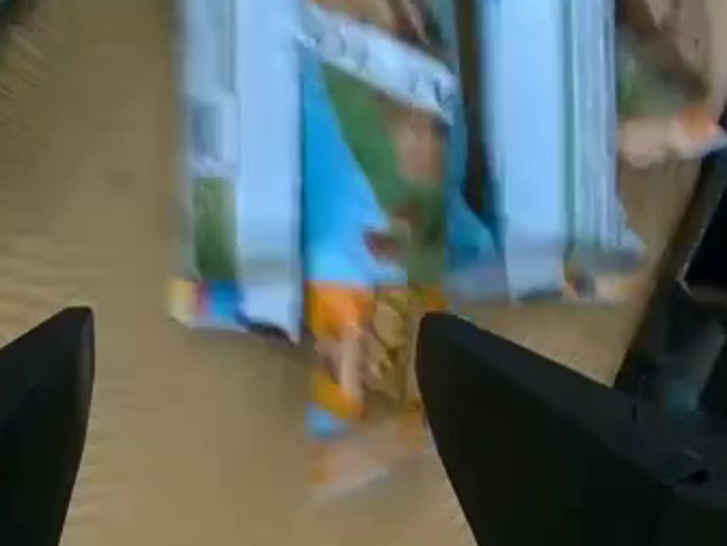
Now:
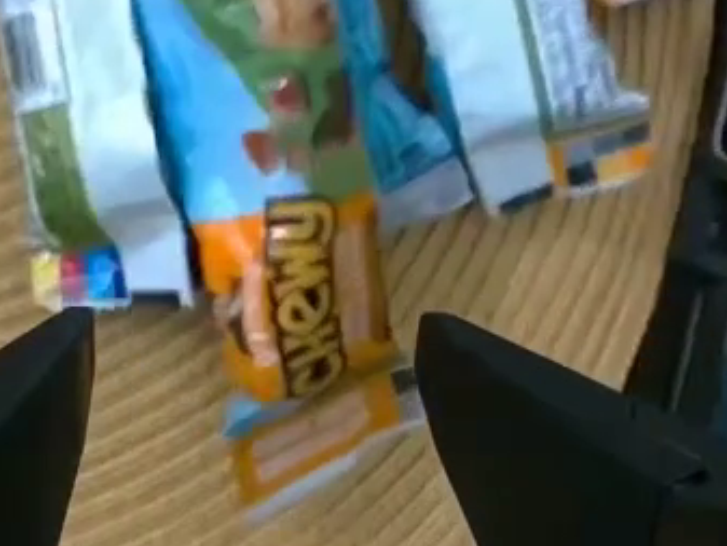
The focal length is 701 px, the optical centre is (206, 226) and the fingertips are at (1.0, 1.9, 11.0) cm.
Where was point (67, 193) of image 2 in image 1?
[220, 241]
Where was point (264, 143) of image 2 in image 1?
[379, 239]
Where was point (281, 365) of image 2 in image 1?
[363, 397]
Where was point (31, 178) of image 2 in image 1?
[193, 224]
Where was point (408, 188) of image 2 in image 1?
[459, 273]
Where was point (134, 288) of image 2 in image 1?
[252, 319]
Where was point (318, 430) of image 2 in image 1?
[368, 444]
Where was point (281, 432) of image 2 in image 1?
[347, 444]
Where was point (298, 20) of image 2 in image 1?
[424, 161]
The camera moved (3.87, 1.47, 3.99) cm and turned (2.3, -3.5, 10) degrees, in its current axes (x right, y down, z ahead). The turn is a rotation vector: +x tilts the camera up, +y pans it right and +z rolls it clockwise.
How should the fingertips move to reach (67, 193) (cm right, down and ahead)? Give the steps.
In image 1: (220, 241)
Lens distortion: small
With the camera's turn undone = (220, 241) rotated by (-2.3, 3.5, -10) degrees = (268, 263)
Shift in x = 268 - 67 = 201 px
Pixels from centre = 268 - 206 = 62 px
Depth = (focal length * move right - pixels from centre * move ahead) / shift = (701 * 3.87 - 62 * 3.99) / 201 = (2712.87 - 247.38) / 201 = 2465.49 / 201 = 12.3 cm
Right of the camera = (x - centre x) * depth / focal length = (67 - 206) * 12.3 / 701 = -2.4 cm
Down from the camera = (y - centre y) * depth / focal length = (193 - 226) * 12.3 / 701 = -0.6 cm
Offset = (right, down, depth) - fingertips = (-2.4, -0.6, 12.3) - (1.0, 1.9, 11.0) = (-3.4, -2.5, 1.3) cm
Between the fingers? no
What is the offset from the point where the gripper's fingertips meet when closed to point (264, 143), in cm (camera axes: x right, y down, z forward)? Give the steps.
In image 1: (379, 239)
Lens distortion: small
With the camera's turn undone = (379, 239) rotated by (-2.3, 3.5, -10) degrees = (427, 233)
Shift in x = 427 - 264 = 163 px
Pixels from centre = 427 - 206 = 221 px
Depth = (focal length * move right - pixels from centre * move ahead) / shift = (701 * 3.87 - 221 * 3.99) / 163 = (2712.87 - 881.79) / 163 = 1831.08 / 163 = 11.2 cm
Right of the camera = (x - centre x) * depth / focal length = (264 - 206) * 11.2 / 701 = 0.9 cm
Down from the camera = (y - centre y) * depth / focal length = (143 - 226) * 11.2 / 701 = -1.3 cm
Offset = (right, down, depth) - fingertips = (0.9, -1.3, 11.2) - (1.0, 1.9, 11.0) = (-0.1, -3.2, 0.2) cm
Between the fingers? no
